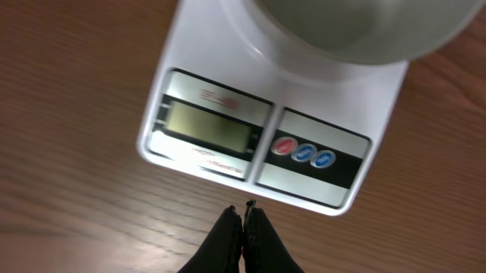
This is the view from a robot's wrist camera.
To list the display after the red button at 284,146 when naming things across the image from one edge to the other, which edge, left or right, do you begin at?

right

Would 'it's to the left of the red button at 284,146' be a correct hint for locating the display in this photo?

yes

